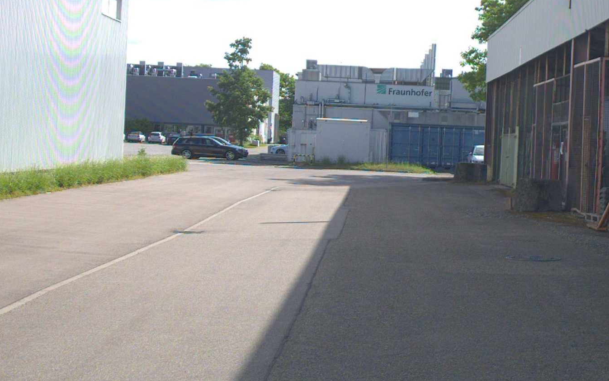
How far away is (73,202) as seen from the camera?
3160cm

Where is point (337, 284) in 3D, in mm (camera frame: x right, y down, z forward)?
(351, 984, 16402)

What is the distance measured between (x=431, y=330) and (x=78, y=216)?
53.5ft

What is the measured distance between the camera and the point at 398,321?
13.2 meters

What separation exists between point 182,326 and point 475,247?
989 centimetres

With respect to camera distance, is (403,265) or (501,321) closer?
(501,321)

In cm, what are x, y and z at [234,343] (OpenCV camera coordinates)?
(-53, 115, 1179)

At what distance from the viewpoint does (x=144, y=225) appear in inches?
1043

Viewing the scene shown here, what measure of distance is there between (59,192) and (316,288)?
2022 centimetres

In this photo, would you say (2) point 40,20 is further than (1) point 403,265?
Yes

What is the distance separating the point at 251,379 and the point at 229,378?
0.52 feet

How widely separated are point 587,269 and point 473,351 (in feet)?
26.2

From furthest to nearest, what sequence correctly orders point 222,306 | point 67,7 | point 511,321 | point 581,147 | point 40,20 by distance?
point 67,7
point 40,20
point 581,147
point 222,306
point 511,321

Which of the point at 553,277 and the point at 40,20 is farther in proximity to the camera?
the point at 40,20

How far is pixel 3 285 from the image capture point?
15.5m

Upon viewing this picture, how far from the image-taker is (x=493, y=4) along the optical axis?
71.0 m

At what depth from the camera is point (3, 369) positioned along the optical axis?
1039 cm

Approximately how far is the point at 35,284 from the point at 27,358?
5.05 metres

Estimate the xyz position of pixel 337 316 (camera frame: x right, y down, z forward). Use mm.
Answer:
(282, 1086, 13500)

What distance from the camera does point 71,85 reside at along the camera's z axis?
48.5 meters

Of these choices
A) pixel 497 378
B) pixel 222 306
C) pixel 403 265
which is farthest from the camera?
pixel 403 265

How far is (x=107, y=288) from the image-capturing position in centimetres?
1574

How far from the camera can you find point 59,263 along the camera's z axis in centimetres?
1832
